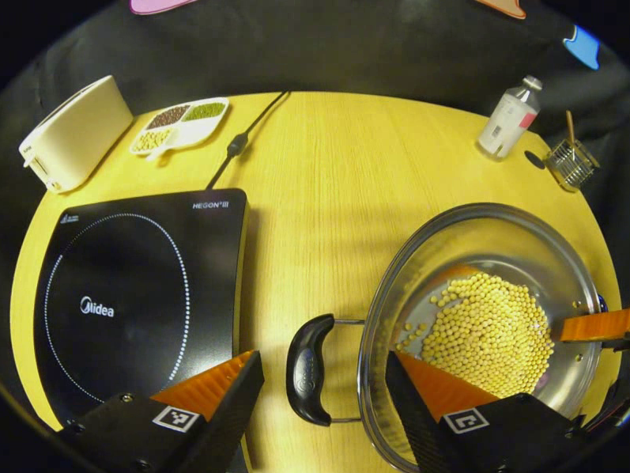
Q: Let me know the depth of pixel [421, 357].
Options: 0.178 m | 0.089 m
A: 0.178 m
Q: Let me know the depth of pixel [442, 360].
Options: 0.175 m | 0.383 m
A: 0.175 m
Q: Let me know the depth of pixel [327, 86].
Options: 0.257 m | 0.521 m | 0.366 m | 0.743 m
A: 0.366 m
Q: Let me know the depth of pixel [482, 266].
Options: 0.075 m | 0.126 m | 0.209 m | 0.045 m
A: 0.209 m
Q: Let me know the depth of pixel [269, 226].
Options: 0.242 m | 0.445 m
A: 0.242 m
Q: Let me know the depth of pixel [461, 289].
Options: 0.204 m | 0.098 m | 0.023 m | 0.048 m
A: 0.204 m
